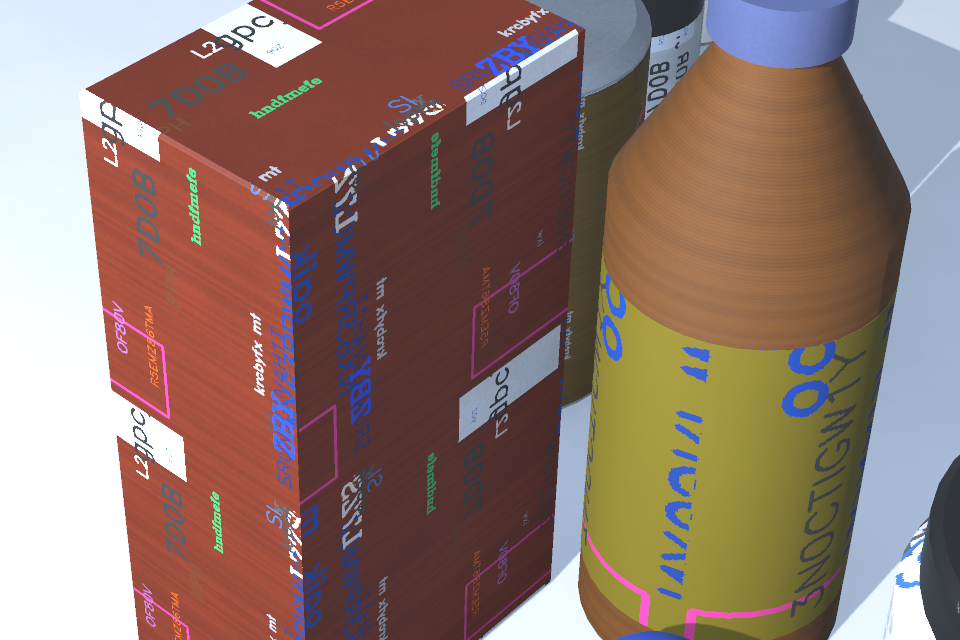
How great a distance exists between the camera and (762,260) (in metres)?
0.45

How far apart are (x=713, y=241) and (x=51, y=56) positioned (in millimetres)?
350

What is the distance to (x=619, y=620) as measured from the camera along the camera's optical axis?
1.728 feet

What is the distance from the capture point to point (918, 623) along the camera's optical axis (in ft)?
1.23

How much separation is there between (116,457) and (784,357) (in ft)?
0.67

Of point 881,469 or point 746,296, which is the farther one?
point 881,469

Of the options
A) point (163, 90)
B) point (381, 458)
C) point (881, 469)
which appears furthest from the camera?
point (881, 469)

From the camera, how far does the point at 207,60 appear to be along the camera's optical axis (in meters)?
0.43

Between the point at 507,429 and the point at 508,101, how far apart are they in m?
0.09

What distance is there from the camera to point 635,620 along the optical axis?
1.712ft

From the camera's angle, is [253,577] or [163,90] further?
[253,577]

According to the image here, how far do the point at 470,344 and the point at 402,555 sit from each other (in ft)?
0.17

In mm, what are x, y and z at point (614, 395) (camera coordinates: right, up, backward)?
(30, -17, -491)

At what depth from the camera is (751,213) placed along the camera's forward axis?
446 mm

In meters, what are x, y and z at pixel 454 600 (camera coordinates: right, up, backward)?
(-0.006, -0.066, -0.515)

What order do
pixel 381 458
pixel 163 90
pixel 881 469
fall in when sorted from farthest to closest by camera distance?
1. pixel 881 469
2. pixel 381 458
3. pixel 163 90

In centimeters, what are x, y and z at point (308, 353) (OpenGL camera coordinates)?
(-3.3, -0.6, -42.3)

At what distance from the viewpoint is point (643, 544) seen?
50.6 centimetres

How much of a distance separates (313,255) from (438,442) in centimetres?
8.0

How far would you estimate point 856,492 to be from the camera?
0.51 m

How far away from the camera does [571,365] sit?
588mm

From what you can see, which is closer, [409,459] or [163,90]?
[163,90]

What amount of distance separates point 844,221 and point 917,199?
241 mm
